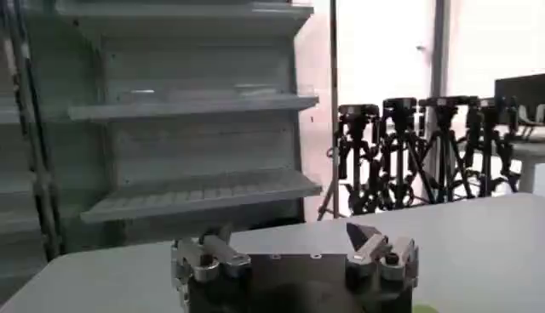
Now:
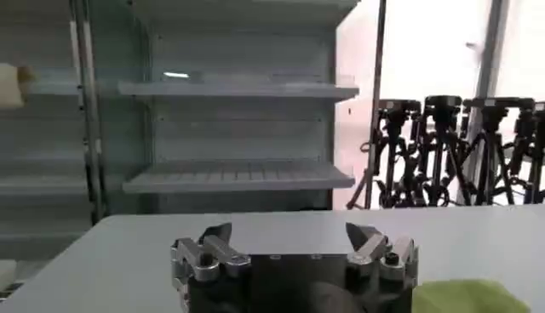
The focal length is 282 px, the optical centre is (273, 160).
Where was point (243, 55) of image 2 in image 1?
[202, 70]
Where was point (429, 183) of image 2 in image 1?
[394, 182]
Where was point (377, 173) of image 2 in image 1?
[345, 177]
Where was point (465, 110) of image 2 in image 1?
[421, 110]
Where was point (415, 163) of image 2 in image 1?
[378, 165]
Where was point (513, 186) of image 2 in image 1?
[468, 178]
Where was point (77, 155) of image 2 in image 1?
[23, 186]
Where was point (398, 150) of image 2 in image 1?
[362, 153]
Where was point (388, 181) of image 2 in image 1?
[355, 184]
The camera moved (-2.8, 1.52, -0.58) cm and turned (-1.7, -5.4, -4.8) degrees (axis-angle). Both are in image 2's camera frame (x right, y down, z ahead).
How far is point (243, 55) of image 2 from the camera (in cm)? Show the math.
Match in image 1: (202, 70)
Lens distortion: small
Without the rotation = (202, 70) rotated by (1.7, 5.4, 4.8) degrees = (237, 58)
Disparity in x = 237 - 243 = -6 px, too small to triangulate
Depth by eye ≈ 140.2 cm
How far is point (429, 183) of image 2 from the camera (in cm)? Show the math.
Match in image 1: (394, 182)
Lens distortion: small
Without the rotation = (394, 182) rotated by (1.7, 5.4, 4.8) degrees = (424, 186)
Disparity in x = 424 - 429 = -5 px, too small to triangulate
Depth by eye ≈ 137.8 cm
